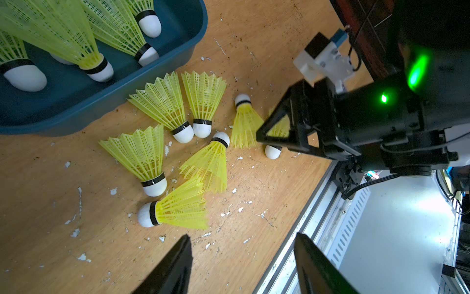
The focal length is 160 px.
| forward distance from fingertips along the gripper's pointing direction to the shuttlecock at (136, 149) | 10 cm. |
| the shuttlecock at (136, 149) sideways correction | Left by 11 cm. |
